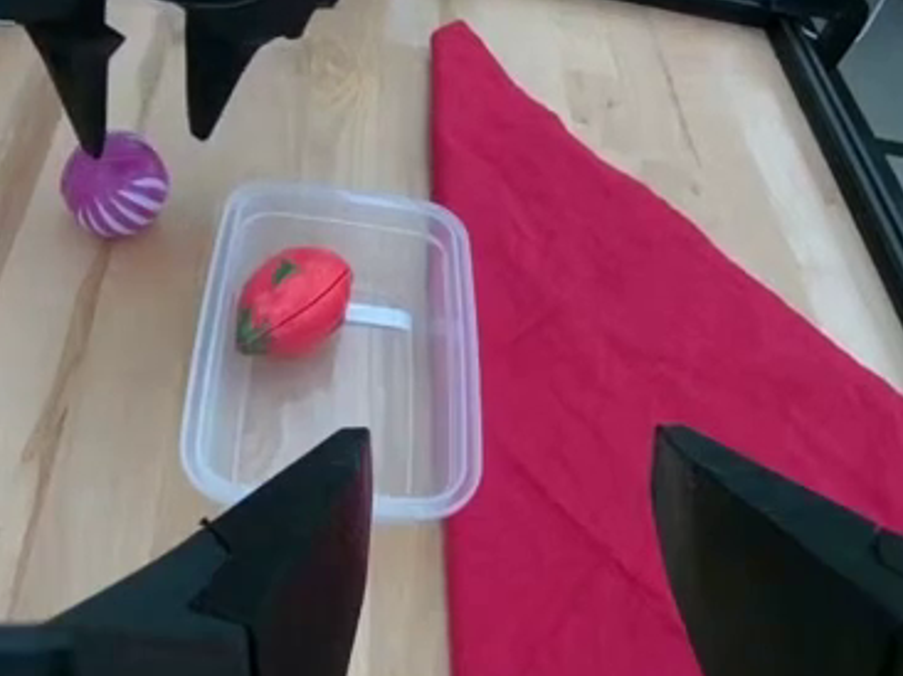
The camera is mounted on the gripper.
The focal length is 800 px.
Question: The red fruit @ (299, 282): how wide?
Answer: 1.9 inches

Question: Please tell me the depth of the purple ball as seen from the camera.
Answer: 15.6 inches

